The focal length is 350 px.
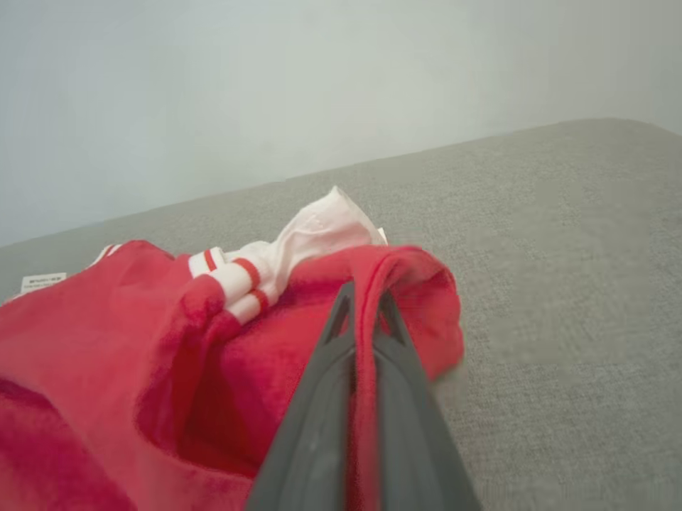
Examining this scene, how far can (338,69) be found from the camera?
0.510 metres

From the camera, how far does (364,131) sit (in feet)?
1.807

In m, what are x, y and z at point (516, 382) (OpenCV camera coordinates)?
(0.077, 0.056, 0.141)

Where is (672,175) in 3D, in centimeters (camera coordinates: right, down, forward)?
(25.3, -6.3, 23.7)

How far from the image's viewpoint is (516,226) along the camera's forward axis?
0.739 feet

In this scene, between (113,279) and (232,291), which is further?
(113,279)

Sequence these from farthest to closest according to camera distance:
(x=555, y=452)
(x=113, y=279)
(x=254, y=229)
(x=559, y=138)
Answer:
(x=559, y=138)
(x=254, y=229)
(x=113, y=279)
(x=555, y=452)

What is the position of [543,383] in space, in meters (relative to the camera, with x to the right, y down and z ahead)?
(0.088, 0.056, 0.137)

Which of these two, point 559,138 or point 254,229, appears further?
point 559,138

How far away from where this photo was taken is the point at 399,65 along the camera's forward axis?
1.643ft

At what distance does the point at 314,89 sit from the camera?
0.526 m

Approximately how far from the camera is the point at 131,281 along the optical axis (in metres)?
0.228

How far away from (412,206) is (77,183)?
0.609 metres

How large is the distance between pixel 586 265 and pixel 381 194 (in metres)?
0.174

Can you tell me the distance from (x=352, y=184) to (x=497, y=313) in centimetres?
21.4

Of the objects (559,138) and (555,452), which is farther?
(559,138)

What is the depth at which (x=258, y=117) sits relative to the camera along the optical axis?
0.551m

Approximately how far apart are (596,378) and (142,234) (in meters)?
0.389

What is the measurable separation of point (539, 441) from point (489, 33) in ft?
1.743

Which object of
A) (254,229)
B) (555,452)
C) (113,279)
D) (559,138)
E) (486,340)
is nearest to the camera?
(555,452)

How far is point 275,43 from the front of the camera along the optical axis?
1.636ft

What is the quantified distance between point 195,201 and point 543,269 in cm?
36.3

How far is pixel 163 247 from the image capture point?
0.321 metres
